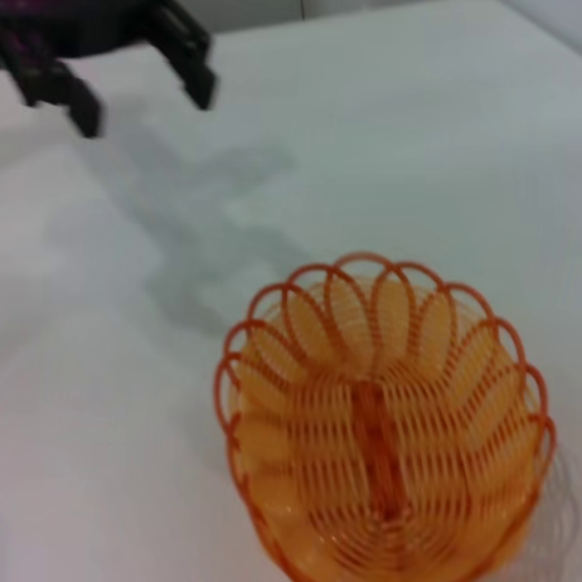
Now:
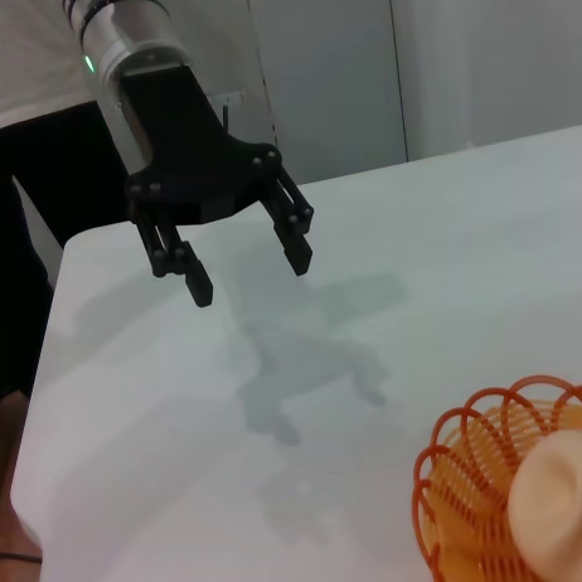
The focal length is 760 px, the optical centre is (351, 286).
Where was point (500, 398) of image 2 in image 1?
[324, 274]
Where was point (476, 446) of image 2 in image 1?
[296, 320]
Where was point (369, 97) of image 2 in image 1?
out of view
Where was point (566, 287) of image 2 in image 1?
[418, 165]
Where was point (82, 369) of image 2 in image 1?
out of view
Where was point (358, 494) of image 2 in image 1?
[186, 365]
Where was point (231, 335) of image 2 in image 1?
[71, 204]
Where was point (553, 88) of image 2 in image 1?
out of view
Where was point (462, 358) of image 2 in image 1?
[307, 233]
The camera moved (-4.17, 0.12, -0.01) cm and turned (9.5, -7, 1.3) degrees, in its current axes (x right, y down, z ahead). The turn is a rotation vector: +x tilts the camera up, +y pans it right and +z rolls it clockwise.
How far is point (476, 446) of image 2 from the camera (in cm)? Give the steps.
Same point in image 1: (296, 320)
Lens distortion: small
With the camera's turn undone = (296, 320) rotated by (-9.5, 7, -1.3) degrees = (391, 449)
Shift in x = 391 − 476 = -85 px
Pixels from centre = 391 − 351 = 40 px
Depth = (focal length × move right − pixels from centre × move ahead) / shift = (760 × (-4.17) − 40 × (-0.01)) / (-85) = (-3169.2 − (-0.4)) / (-85) = -3168.8 / (-85) = 37.3 cm
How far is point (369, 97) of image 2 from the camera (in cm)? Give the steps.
Same point in image 1: out of view, so can't triangulate
Depth by eye ≈ 219.2 cm
